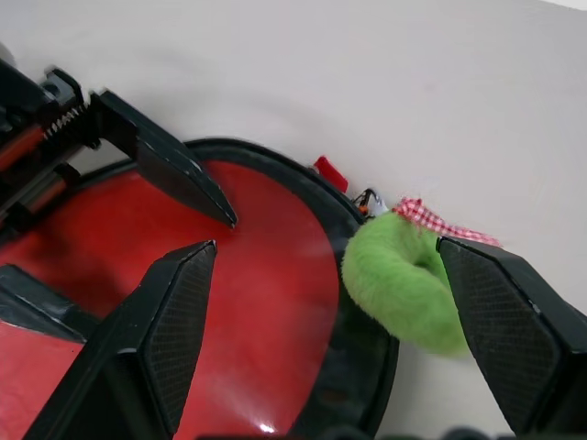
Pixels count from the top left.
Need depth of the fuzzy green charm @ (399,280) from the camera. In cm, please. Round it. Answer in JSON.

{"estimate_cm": 12}

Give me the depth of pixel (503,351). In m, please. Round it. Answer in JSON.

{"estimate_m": 0.07}

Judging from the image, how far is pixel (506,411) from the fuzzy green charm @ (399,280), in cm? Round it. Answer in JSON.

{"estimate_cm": 5}

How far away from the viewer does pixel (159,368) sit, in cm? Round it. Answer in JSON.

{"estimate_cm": 6}

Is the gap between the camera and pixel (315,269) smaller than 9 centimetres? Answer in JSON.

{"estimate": false}

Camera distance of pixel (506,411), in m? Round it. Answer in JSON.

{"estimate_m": 0.07}

